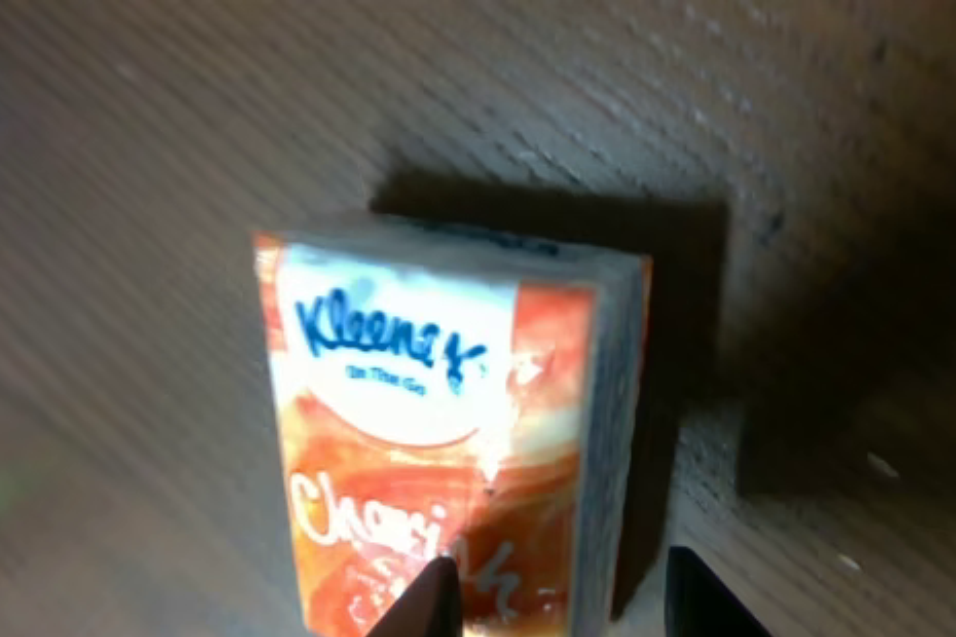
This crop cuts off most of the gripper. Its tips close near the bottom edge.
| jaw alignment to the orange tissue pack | 1.1 centimeters to the left, then 4.1 centimeters up |
